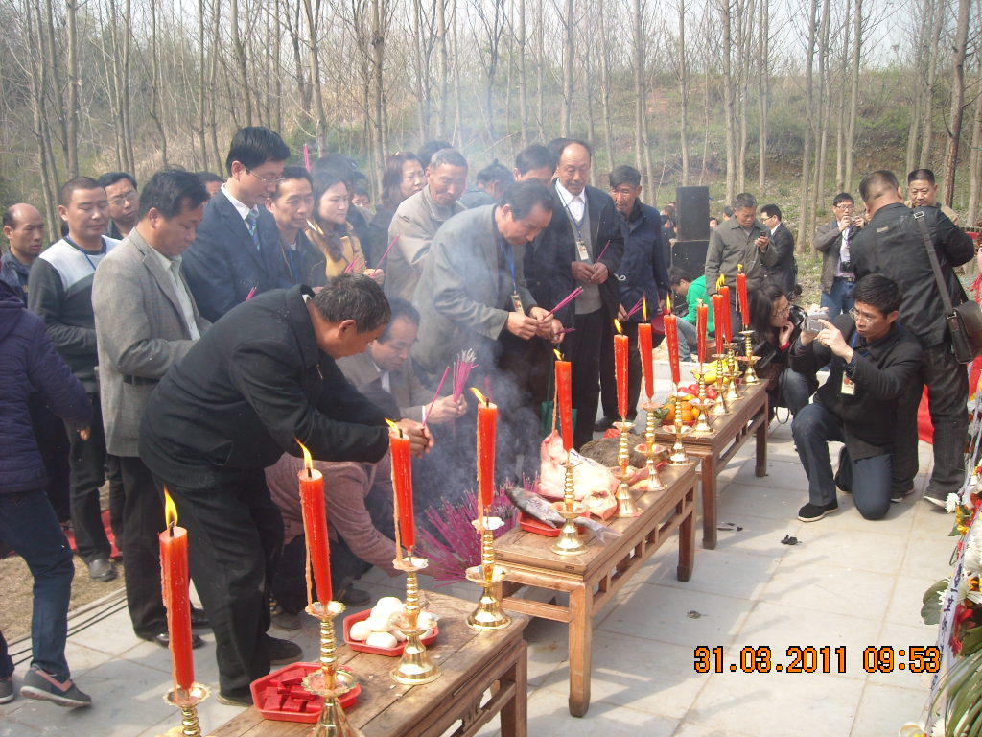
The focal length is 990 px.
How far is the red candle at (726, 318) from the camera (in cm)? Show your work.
Endpoints: (723, 286), (727, 341)
Real span ~ 28.1 cm
Span in pixels = sqrt((727 - 723)**2 + (341 - 286)**2) = 55 px
Distance from the camera = focal length * real span / span in pixels = 990 * 28.1 / 55 = 505.8 cm
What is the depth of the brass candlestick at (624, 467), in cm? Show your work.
Endpoints: (624, 420), (628, 517)
Real span ~ 32.6 cm
Span in pixels = sqrt((628 - 624)**2 + (517 - 420)**2) = 97 px
Distance from the camera = focal length * real span / span in pixels = 990 * 32.6 / 97 = 332.7 cm
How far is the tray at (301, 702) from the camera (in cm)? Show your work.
Endpoints: (252, 688), (360, 694)
Real span ~ 23.6 cm
Span in pixels = sqrt((360 - 252)**2 + (694 - 688)**2) = 108 px
Distance from the camera = focal length * real span / span in pixels = 990 * 23.6 / 108 = 216.3 cm
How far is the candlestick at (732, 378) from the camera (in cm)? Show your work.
Endpoints: (730, 347), (733, 401)
Real span ~ 27.7 cm
Span in pixels = sqrt((733 - 730)**2 + (401 - 347)**2) = 54 px
Distance from the camera = focal length * real span / span in pixels = 990 * 27.7 / 54 = 507.8 cm
